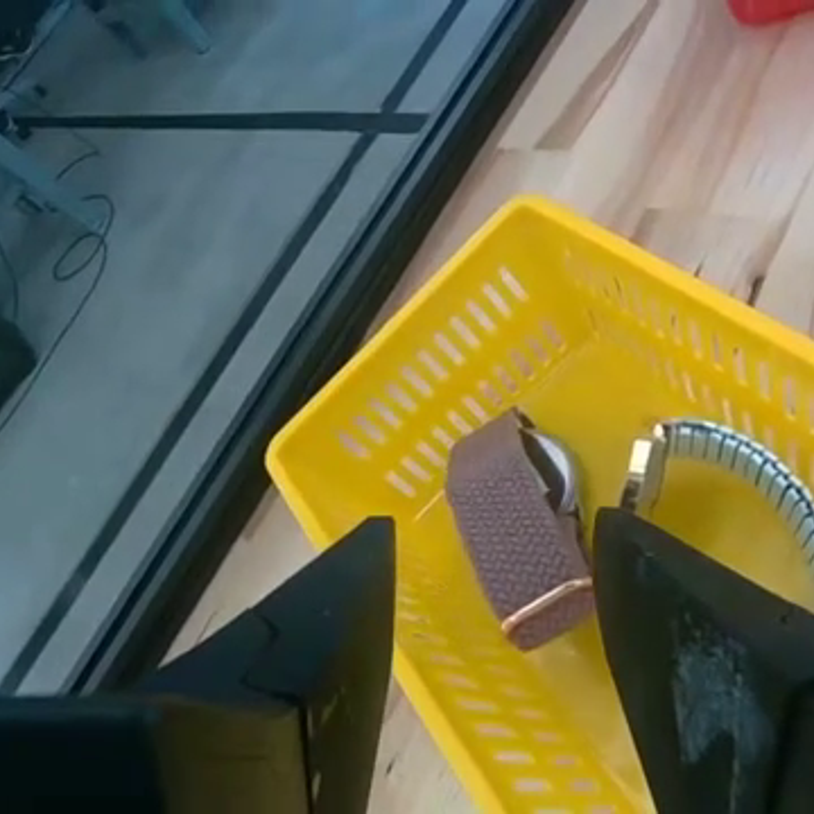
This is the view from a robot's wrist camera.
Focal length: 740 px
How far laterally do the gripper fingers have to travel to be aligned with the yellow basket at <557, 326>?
2.9 cm to the right.
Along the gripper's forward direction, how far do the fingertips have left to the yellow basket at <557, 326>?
About 13.8 cm.
